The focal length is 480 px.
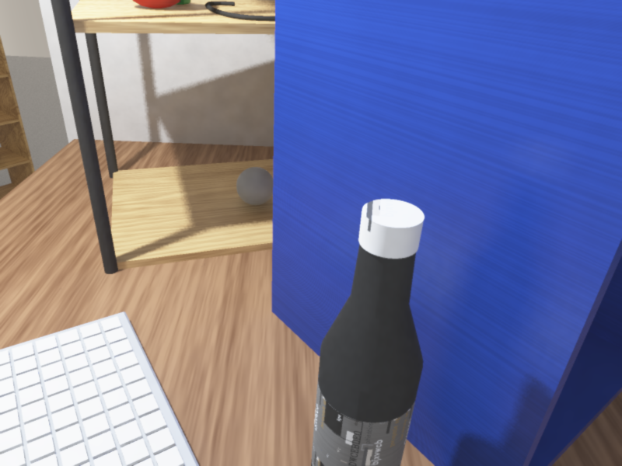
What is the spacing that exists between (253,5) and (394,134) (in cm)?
45.1

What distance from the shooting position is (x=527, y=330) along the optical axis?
0.27 meters

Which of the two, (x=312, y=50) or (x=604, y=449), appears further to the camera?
(x=604, y=449)

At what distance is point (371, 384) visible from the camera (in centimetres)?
25.3

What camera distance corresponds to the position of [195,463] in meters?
0.35

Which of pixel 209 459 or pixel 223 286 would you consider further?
pixel 223 286

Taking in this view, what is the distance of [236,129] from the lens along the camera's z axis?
3.137 feet

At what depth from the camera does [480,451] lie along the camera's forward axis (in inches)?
12.89

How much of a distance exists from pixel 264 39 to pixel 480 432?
76.3cm

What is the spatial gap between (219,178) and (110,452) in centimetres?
51.5

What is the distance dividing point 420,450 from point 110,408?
0.819 ft

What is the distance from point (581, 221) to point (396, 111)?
0.421 ft

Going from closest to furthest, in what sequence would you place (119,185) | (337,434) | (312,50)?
(337,434), (312,50), (119,185)

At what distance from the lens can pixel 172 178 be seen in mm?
790

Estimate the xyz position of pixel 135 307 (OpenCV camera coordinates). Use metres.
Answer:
(-0.190, 0.080, 0.517)

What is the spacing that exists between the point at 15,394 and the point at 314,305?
0.26m

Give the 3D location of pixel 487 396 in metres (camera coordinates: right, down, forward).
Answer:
(0.114, 0.106, 0.309)

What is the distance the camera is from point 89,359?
0.43 meters

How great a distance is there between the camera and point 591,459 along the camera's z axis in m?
0.38

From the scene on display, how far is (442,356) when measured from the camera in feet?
1.09

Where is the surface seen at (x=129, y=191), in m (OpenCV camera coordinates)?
(-0.281, -0.064, 0.739)

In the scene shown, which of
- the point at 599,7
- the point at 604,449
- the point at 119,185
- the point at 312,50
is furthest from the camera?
the point at 119,185
